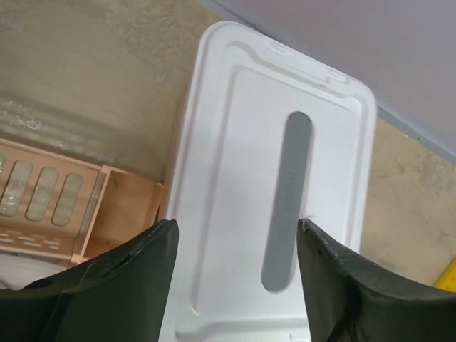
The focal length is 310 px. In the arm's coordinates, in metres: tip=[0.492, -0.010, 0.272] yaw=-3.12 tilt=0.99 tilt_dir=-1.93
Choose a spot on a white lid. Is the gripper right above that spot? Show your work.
White lid: pixel (259, 82)
Spot straight below the gripper: (178, 212)
Error right in the picture ≈ 0.068 m
Error up in the picture ≈ 0.113 m
Picture right, in the arm's axes = (cos(yaw), sin(yaw)) = (cos(-3.12), sin(-3.12)) = (-1.000, -0.022)
Picture up, in the arm's axes = (-sin(yaw), cos(yaw)) = (0.022, -1.000)
Move = error right × picture right + error up × picture up = 0.068 × (-1.000, -0.022) + 0.113 × (0.022, -1.000) = (-0.066, -0.114) m
Goal = tip + move = (0.492, -0.010) + (-0.066, -0.114) = (0.426, -0.124) m
Length of the move = √((-0.066)² + (-0.114)²) = 0.132 m
Lined up (within 0.02 m)? 0.132 ≥ 0.02, so no
